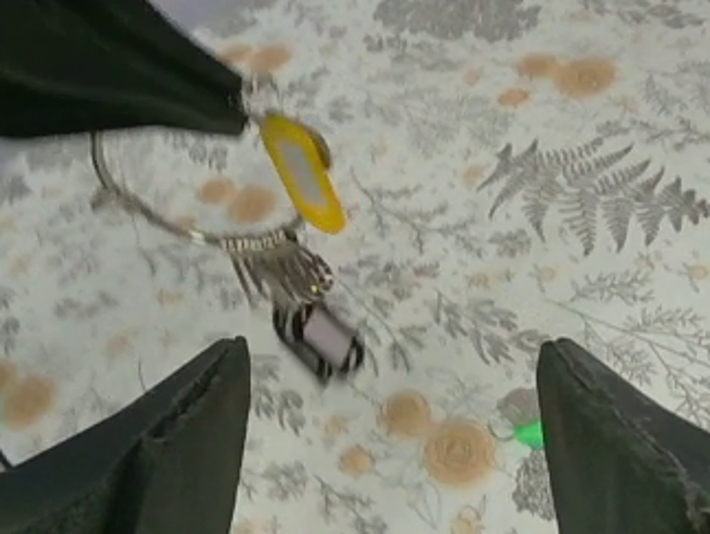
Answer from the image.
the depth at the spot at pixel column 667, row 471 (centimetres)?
8.7 cm
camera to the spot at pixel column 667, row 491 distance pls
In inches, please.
3.2 in
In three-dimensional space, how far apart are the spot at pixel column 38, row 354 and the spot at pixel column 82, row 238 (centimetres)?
10.7 cm
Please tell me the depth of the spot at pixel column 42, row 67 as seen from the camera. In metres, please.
0.213 m
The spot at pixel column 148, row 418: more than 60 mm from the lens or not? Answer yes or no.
Yes
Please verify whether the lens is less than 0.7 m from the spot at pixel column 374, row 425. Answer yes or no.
Yes
